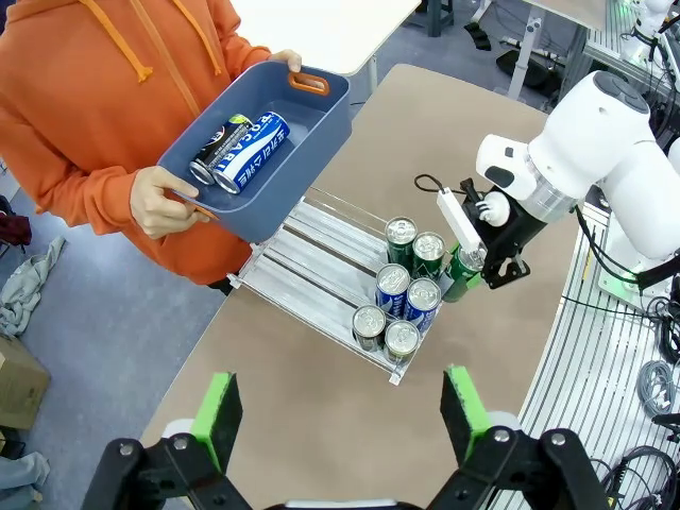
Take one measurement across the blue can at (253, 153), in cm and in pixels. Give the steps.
True size ≈ 5.0 cm
Edge pixels: (239, 141), (264, 163)
Size in the image = √((264 − 239)² + (163 − 141)²) = 33 px
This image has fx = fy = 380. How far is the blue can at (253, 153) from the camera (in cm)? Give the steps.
Distance = focal length × true size / size in the image = 380 × 5.0 / 33 = 57.6 cm
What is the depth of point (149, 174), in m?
0.472
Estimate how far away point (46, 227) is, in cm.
203.5
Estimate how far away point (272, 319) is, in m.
0.713
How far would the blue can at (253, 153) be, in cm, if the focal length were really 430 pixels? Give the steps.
Distance = focal length × true size / size in the image = 430 × 5.0 / 33 = 65.2 cm
